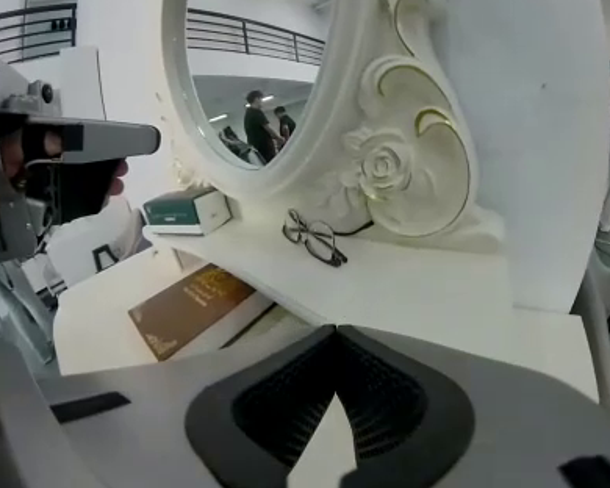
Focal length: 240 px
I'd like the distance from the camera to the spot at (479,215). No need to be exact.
approx. 20 cm

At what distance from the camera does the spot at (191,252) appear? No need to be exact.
approx. 40 cm

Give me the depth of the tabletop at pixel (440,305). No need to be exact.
approx. 17 cm

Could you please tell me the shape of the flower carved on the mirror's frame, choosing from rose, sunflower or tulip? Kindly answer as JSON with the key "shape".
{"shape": "rose"}

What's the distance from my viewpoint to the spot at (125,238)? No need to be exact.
approx. 129 cm

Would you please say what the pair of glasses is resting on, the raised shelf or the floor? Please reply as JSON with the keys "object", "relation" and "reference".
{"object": "glasses", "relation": "on", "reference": "raised shelf"}

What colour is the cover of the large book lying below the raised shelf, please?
It is brown.

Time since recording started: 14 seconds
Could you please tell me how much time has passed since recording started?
14 seconds

